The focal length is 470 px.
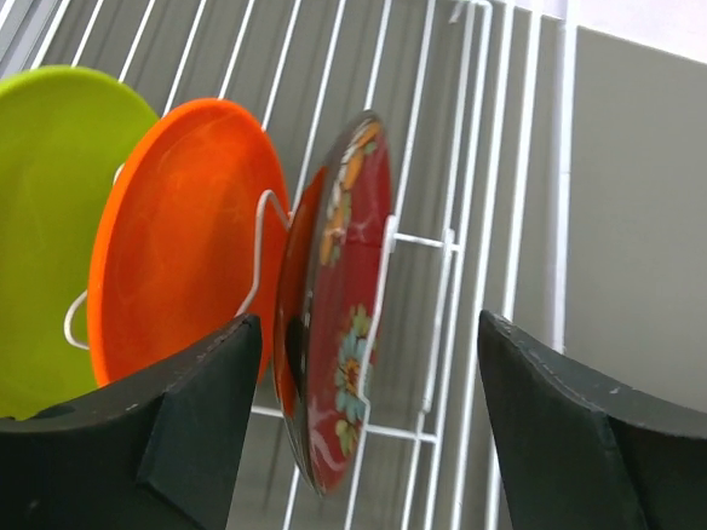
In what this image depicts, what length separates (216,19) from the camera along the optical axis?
0.33 metres

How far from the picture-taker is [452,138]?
0.33 metres

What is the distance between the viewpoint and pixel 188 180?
0.18 meters

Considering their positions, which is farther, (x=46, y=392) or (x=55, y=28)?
(x=55, y=28)

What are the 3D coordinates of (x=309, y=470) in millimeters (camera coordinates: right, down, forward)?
(-16, 77, 177)

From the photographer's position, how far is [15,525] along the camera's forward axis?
53 millimetres

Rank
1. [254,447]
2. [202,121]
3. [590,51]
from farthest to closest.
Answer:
1. [590,51]
2. [254,447]
3. [202,121]

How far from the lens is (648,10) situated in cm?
33.9

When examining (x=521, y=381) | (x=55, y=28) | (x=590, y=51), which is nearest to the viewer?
(x=521, y=381)

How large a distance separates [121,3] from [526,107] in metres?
0.29

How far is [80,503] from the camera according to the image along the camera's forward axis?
61mm

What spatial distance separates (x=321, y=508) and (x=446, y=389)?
0.320 ft

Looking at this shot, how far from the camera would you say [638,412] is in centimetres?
7.2

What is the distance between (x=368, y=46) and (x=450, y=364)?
0.23m

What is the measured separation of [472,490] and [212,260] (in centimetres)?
19.6

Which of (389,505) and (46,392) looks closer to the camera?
(46,392)

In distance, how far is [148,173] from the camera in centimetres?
16.1

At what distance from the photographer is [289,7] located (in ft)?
1.11

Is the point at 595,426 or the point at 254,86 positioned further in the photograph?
the point at 254,86

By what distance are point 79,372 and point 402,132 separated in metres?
0.23

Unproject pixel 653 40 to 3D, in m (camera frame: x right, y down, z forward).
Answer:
(0.236, -0.177, 0.363)

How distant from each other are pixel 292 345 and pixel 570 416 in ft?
0.34

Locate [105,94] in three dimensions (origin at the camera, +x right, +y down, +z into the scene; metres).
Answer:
(-0.105, -0.072, 0.202)
